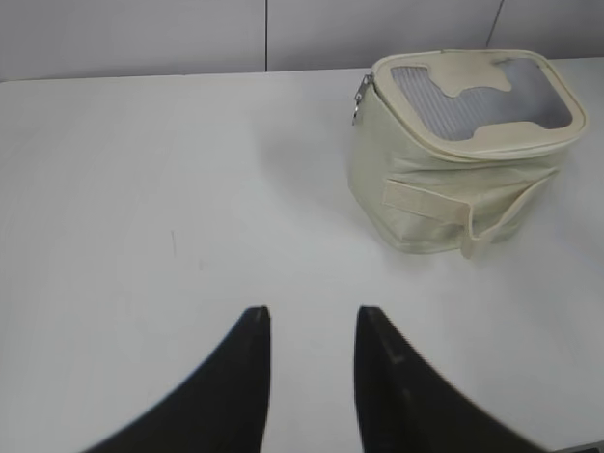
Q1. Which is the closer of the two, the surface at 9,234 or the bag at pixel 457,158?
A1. The bag at pixel 457,158

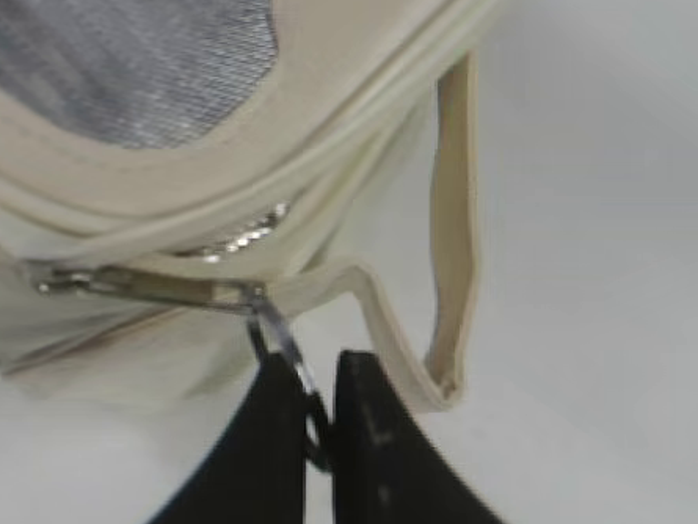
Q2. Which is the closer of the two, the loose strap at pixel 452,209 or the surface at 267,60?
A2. The surface at 267,60

